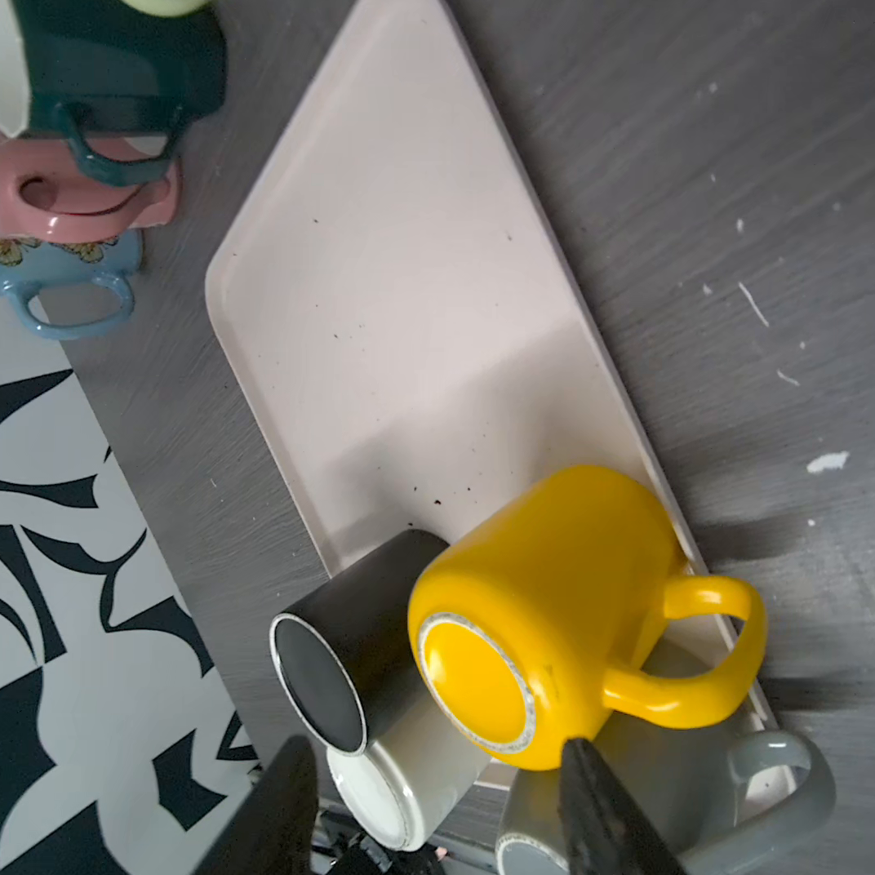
Does the right side of the frame lie nearer to the grey mug at (687, 774) than the left side does? Format: JSON -> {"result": "yes"}
Nudging the grey mug at (687, 774) sideways with fingers on its left side in the camera's view: away from the gripper or toward the gripper? Format: JSON -> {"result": "away from the gripper"}
